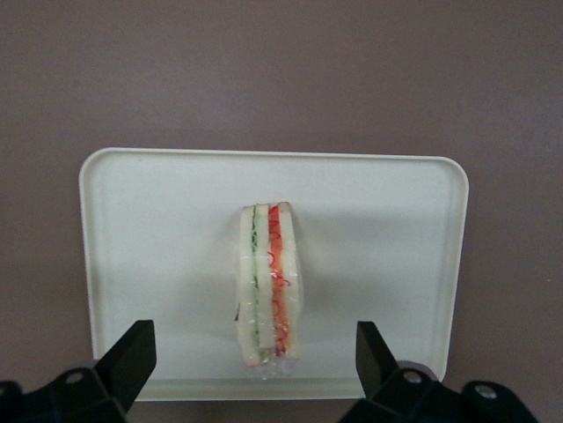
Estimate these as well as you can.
**Question:** find the forward offset of the smooth matt tray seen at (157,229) from the fingertips along the approach axis
**Answer:** 7.2 inches

**Question:** Must the jaws be moved left so they line up with the smooth matt tray?
**Answer:** yes

